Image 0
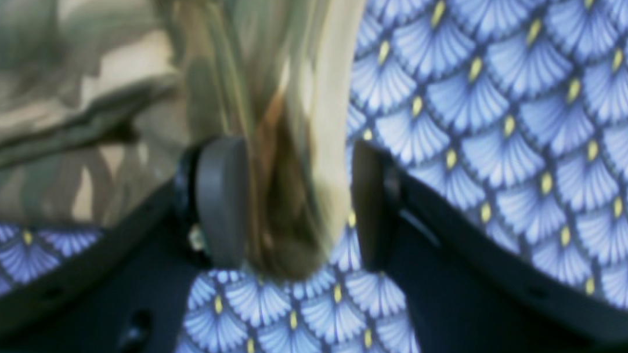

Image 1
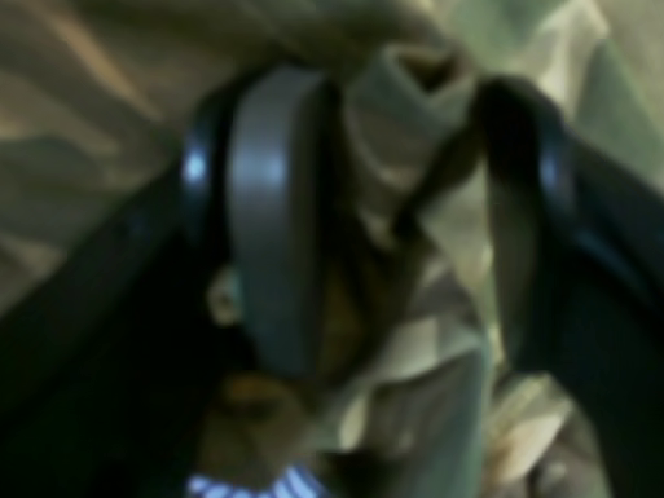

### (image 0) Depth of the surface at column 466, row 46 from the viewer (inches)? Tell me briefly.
The depth is 5.6 in.

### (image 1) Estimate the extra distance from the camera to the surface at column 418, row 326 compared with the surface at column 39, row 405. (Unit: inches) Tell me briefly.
That's about 1.6 in.

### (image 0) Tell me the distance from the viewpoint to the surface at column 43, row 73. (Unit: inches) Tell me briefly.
Maybe 5.4 in.

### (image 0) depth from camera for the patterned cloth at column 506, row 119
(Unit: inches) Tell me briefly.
About 5.9 in from the camera.

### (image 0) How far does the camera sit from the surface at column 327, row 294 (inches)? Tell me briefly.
Its depth is about 6.3 in.

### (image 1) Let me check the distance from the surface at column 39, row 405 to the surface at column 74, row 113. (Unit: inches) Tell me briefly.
Around 2.1 in.

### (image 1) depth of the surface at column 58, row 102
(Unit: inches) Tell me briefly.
Roughly 4.1 in from the viewpoint.

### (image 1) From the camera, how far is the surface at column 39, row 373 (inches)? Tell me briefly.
It's 2.6 in away.

